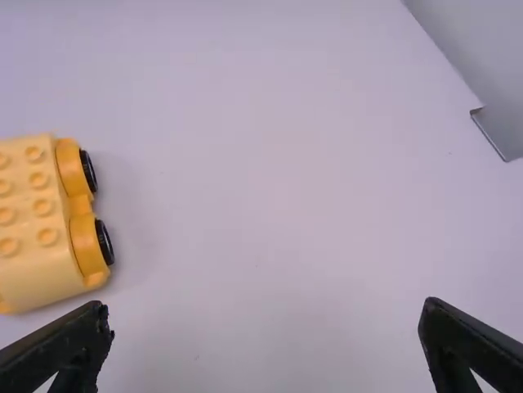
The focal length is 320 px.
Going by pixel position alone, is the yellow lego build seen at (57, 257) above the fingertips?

yes

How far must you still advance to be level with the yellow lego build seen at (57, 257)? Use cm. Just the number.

5.2

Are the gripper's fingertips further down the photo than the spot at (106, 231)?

yes

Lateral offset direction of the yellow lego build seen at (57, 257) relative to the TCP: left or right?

left

